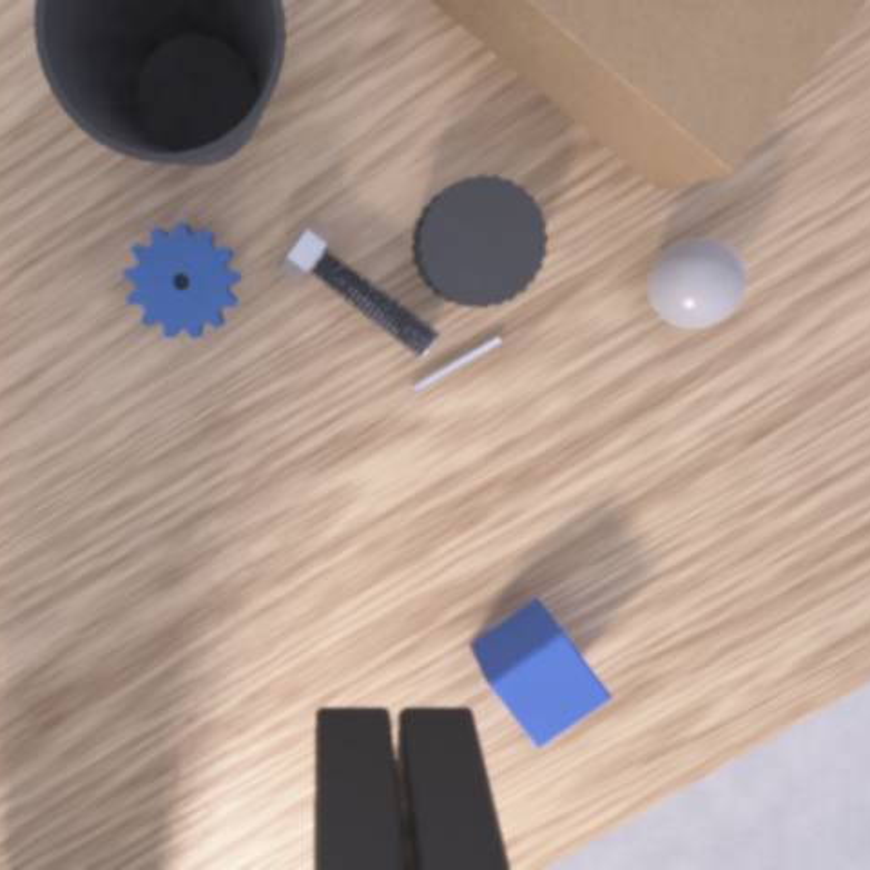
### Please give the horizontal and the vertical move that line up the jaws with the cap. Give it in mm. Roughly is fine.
right 57, then up 26

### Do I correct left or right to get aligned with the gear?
left

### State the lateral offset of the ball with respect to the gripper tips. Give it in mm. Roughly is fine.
right 148

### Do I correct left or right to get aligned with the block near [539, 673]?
right

